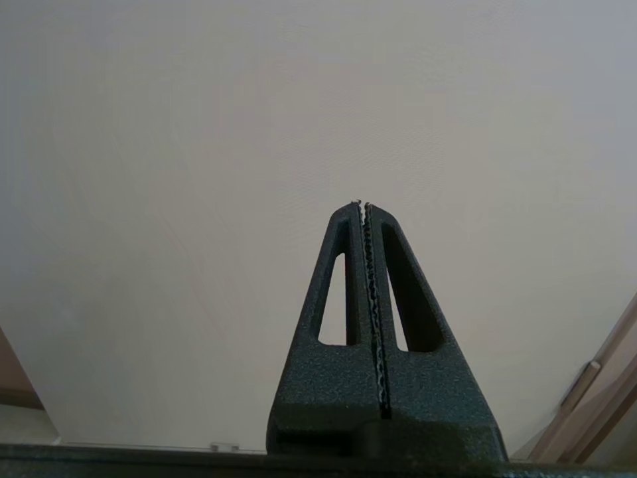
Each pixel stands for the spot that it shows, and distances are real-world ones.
Query: Measure the point at (10, 147) to the point at (316, 129), straight line.
Result: Around 34.3 centimeters
Query: How far is the point at (275, 354) from me, looking through this camera?
Result: Around 65.7 centimeters
Query: Estimate depth: the point at (32, 151).
Result: Around 48.0 centimeters
Query: So how far away from us is the point at (578, 415) in this picture?
Result: Around 67.5 centimeters
Query: Estimate how far the point at (32, 151) lies from the point at (275, 354) in the physical scene.
Result: Around 41.2 centimeters
Query: How far from the camera would you say the point at (10, 147) is?
Result: Around 47.9 centimeters
Query: Could you tell me how far apart the point at (95, 371) and the point at (578, 415) really are?
Result: Around 78.8 centimeters
